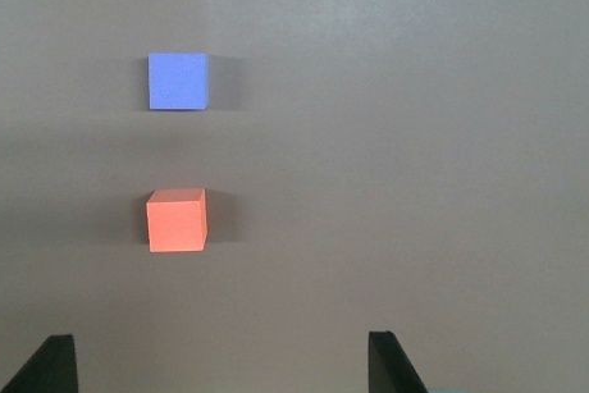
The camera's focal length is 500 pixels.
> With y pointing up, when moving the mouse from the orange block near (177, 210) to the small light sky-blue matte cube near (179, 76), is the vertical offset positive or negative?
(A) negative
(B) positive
B
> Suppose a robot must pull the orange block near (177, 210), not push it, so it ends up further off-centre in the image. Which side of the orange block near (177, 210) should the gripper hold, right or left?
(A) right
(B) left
B
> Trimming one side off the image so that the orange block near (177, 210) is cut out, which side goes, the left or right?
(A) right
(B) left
B
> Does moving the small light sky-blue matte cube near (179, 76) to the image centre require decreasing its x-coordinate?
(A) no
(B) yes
A
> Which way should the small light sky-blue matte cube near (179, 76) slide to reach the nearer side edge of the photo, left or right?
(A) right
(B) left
B
